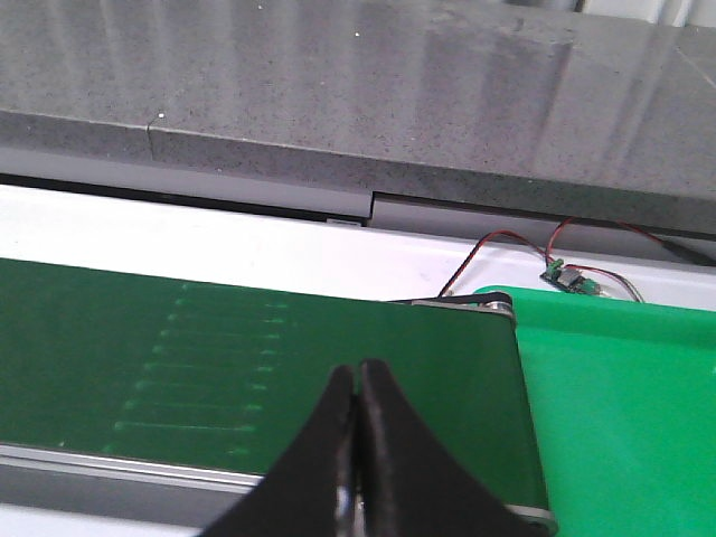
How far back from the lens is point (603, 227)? 22.9 inches
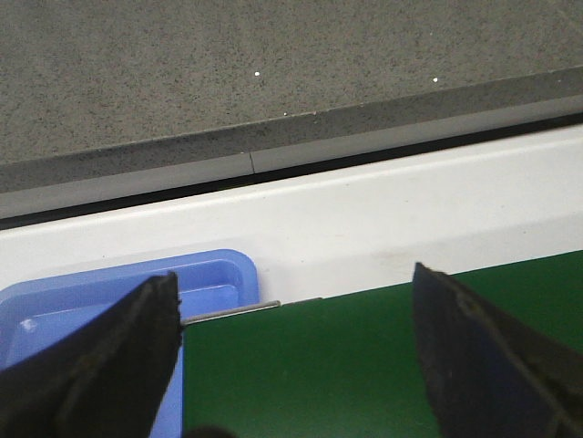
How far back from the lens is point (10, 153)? 18.0 inches
